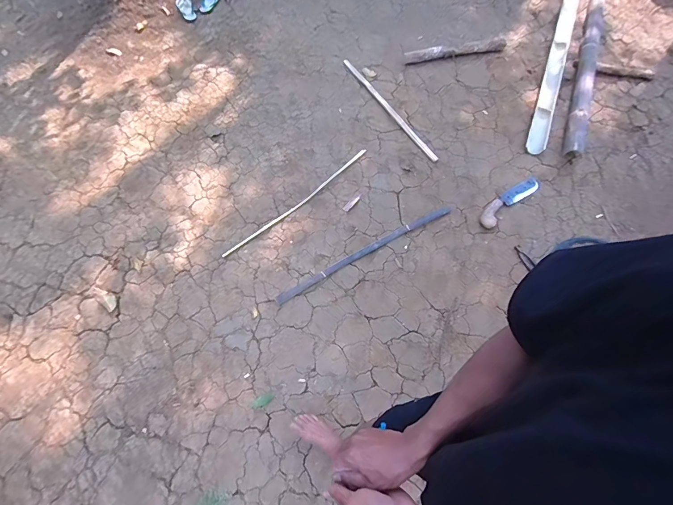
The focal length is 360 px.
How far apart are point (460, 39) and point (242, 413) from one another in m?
2.376

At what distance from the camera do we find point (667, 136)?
5.753 ft

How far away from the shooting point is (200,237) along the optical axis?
1.712 metres

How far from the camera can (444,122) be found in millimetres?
1900

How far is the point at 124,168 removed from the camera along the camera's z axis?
1.907 metres

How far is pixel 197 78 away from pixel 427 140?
1.427 meters

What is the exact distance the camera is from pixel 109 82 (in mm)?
2198

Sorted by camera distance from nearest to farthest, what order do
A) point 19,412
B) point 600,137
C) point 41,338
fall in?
point 19,412
point 41,338
point 600,137

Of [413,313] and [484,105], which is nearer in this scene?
[413,313]

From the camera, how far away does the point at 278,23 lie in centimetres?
235.6

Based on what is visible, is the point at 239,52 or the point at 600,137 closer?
the point at 600,137

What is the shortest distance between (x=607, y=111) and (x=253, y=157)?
1.836m

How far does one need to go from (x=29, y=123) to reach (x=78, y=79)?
1.312 feet

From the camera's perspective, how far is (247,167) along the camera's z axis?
1842 mm

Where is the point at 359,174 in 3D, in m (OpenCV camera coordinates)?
(0.116, -0.390, 1.800)

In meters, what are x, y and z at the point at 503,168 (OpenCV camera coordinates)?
(0.809, -0.408, 1.736)

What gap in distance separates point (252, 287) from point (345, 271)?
0.416 m

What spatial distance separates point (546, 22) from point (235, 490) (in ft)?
9.578

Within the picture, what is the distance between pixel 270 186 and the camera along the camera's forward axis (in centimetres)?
178.5

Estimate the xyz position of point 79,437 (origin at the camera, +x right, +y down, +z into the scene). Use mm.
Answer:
(-943, 679, 1314)

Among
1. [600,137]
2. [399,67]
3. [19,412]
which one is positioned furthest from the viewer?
[399,67]

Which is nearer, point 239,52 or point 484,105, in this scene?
point 484,105

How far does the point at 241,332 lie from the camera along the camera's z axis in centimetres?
146.9
